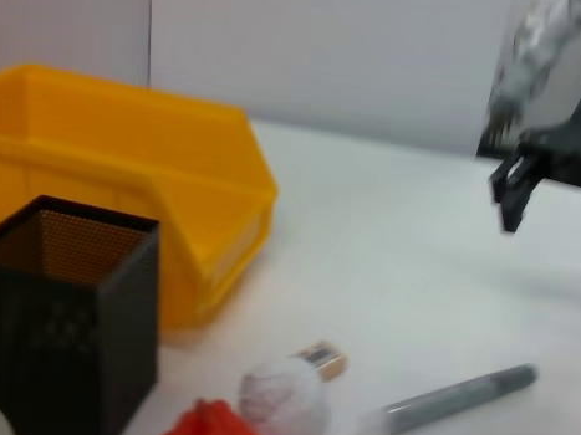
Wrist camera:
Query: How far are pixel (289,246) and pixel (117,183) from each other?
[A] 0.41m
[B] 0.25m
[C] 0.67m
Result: B
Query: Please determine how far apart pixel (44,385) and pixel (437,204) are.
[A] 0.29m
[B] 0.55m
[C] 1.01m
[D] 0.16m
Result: B
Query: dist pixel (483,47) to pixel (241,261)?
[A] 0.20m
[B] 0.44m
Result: B
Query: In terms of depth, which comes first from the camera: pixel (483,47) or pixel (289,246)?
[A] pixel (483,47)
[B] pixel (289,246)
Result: B
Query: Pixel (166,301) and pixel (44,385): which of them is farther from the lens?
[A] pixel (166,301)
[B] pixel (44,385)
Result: A
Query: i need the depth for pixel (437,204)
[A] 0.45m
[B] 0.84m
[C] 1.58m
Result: B
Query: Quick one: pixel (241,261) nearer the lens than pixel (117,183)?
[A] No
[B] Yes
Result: A
